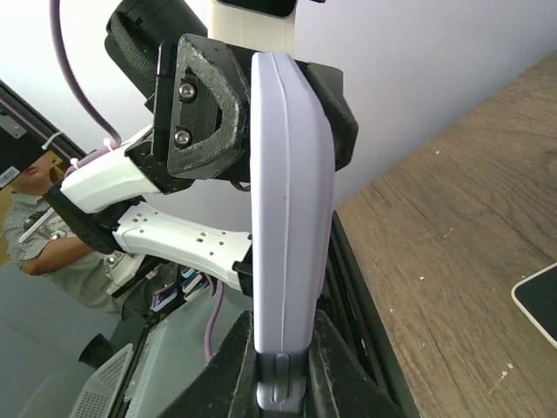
Prompt: What's the distance from my viewpoint to pixel 218,277? [cm] Roughly is fine.
Response: 45

Prompt: what depth is pixel 172,77 at
[cm] Roughly is fine.
Response: 17

Prompt: is pixel 507,179 behind pixel 116,306 depth-wise
Write 1 for yes and 0 for no.
Response: 0

Prompt: what's the gap in depth from pixel 273,299 to pixel 390,51
[cm] Roughly is fine.
Response: 55

Prompt: Quick one: depth of pixel 117,327? [cm] Roughly is fine.
Response: 307

Prompt: Roughly how far is pixel 117,327 from pixel 172,77 in the actual scene? [cm] Roughly is fine.
Response: 341

